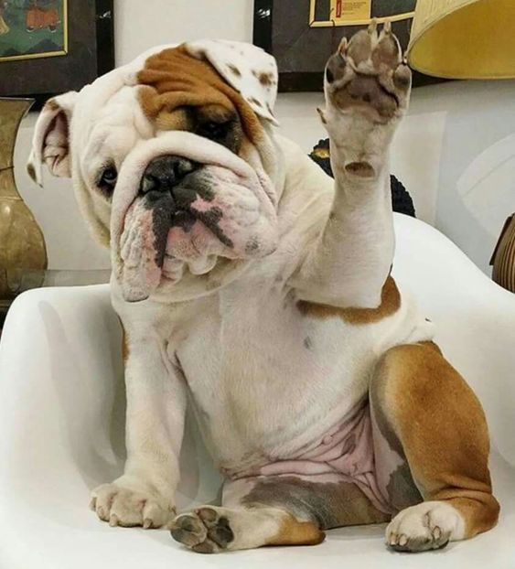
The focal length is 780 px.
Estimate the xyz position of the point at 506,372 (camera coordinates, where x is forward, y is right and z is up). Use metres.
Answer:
(1.16, 0.37, -0.13)

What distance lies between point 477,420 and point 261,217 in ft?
1.19

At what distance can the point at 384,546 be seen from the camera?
0.82m

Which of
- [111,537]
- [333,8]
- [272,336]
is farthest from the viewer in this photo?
[333,8]

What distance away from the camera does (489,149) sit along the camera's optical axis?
67.8 inches

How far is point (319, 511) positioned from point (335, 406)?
5.4 inches

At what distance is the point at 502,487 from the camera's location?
1.04 metres

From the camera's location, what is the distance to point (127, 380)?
102 centimetres

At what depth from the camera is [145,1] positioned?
6.55 feet

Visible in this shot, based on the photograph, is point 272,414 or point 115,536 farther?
point 272,414

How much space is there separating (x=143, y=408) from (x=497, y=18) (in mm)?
965

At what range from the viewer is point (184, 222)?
828 millimetres

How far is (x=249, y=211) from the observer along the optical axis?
83 cm

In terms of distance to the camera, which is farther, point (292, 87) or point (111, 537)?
point (292, 87)

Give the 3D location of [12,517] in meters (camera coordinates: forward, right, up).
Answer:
(0.79, -0.25, -0.23)

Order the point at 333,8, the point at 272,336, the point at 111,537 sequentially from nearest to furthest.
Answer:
the point at 111,537 < the point at 272,336 < the point at 333,8

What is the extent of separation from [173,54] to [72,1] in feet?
4.05

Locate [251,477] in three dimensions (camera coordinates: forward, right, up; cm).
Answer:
(105, -1, -26)

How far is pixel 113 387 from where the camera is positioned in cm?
115

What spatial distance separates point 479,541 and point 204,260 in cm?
42

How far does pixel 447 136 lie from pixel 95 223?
1051 millimetres

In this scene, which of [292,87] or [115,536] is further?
[292,87]

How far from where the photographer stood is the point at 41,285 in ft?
5.80
